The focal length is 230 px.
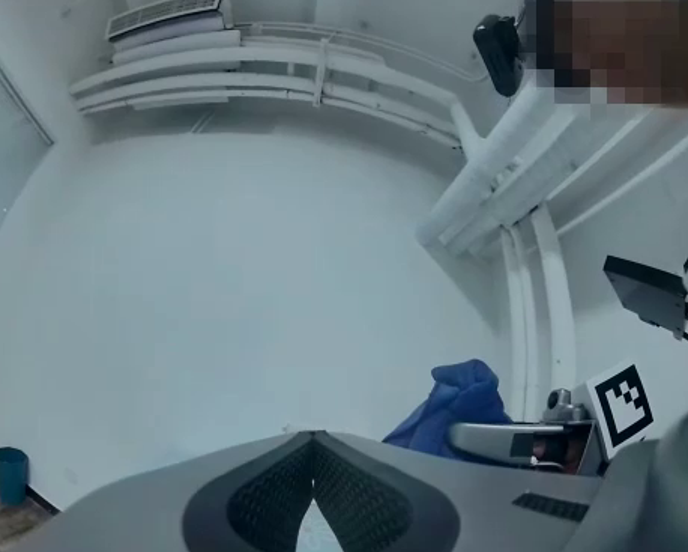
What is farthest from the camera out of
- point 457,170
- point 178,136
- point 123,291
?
point 457,170

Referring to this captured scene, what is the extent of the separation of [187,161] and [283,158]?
0.618m

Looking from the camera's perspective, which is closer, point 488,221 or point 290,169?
point 488,221

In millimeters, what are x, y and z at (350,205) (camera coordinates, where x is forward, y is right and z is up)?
(1278, 41, 395)

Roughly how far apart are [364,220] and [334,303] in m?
0.509

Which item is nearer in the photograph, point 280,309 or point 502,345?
point 280,309

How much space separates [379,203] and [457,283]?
62.6 cm

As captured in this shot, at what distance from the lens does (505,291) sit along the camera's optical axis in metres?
1.216

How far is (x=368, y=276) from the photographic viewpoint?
1.117 meters

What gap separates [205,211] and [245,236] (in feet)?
0.973

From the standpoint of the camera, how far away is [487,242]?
4.154 feet

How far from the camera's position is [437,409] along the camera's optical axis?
0.597 ft

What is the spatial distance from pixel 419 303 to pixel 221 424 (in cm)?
106.9

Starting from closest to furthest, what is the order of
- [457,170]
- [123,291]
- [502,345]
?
[123,291]
[502,345]
[457,170]

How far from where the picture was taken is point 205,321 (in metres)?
0.851

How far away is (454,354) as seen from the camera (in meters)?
1.059

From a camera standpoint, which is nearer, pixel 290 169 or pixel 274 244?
pixel 274 244

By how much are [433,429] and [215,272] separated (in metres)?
1.044

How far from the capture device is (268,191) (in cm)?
120.4

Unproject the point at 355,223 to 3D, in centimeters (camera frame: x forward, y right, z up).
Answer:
(123.1, 6.2, 28.2)

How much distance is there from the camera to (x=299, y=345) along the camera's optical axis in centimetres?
90.6

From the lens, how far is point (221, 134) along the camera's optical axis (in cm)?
135.7

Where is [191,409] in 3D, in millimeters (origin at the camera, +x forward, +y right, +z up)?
(685, -615, -529)
